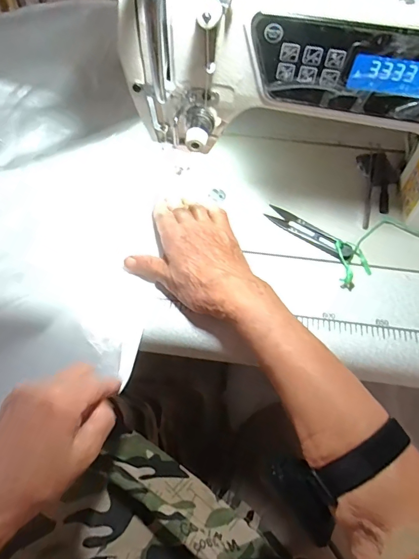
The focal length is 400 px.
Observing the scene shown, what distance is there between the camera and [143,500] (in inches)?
16.61

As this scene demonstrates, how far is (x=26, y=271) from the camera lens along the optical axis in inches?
15.22

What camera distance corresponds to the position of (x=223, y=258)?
0.360 metres

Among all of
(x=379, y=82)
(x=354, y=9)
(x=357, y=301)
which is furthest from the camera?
(x=357, y=301)

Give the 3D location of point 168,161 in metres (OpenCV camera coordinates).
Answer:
(-0.045, -0.132, 0.447)

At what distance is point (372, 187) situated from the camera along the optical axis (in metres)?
0.450

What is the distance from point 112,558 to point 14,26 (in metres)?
0.692

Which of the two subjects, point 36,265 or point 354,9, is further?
point 36,265

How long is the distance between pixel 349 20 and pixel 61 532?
538 millimetres

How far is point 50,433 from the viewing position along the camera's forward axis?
0.267 metres

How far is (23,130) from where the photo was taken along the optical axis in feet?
1.452

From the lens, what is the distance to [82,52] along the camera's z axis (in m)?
0.548

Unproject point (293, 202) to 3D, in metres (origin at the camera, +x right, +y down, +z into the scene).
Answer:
(0.094, -0.085, 0.447)

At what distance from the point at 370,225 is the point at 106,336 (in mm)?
295

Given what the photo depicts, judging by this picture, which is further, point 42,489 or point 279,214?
point 279,214

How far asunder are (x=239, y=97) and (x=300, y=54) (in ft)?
0.188

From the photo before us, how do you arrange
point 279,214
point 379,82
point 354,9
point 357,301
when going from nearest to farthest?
point 354,9, point 379,82, point 357,301, point 279,214

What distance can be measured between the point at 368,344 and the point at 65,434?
0.861 ft

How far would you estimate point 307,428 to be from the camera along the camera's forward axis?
0.301 m

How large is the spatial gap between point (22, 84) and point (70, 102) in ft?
0.182

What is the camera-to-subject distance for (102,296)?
1.240ft

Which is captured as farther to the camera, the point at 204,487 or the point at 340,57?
the point at 204,487

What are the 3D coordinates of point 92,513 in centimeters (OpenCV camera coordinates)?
(-13.3, 26.5, 45.6)
